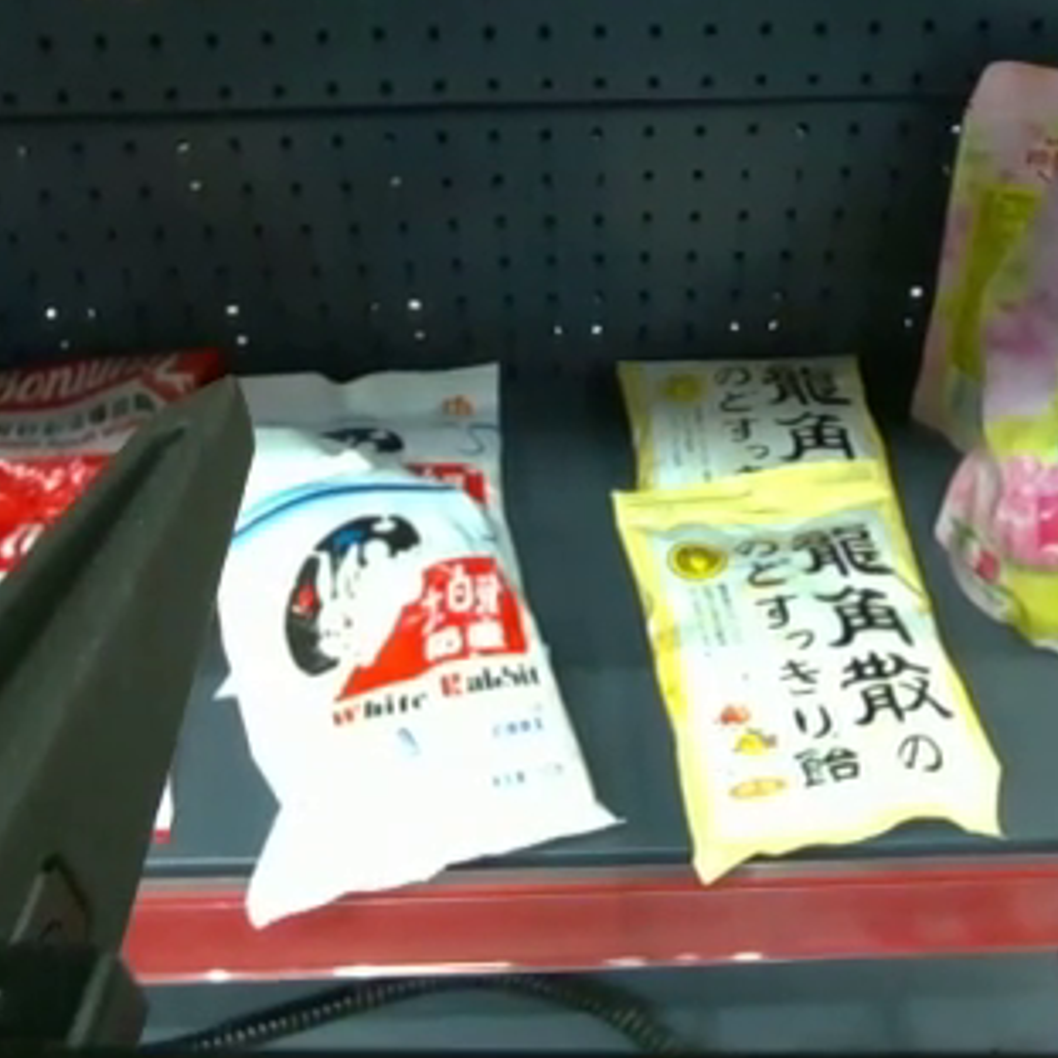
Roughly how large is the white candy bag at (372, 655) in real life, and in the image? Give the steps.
Actual size: about 16.8 cm
Edge pixels: (320, 466), (432, 873)
Size in pixels = sqrt((432 - 320)^2 + (873 - 466)^2) = 422 px
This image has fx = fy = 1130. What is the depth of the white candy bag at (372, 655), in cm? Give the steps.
Depth = focal length * actual size / size in pixels = 1130 * 16.8 / 422 = 45.0 cm
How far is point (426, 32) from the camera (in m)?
0.484
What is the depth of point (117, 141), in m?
0.511
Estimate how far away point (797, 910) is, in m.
0.432
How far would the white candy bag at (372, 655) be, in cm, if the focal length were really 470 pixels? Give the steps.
Depth = focal length * actual size / size in pixels = 470 * 16.8 / 422 = 18.7 cm
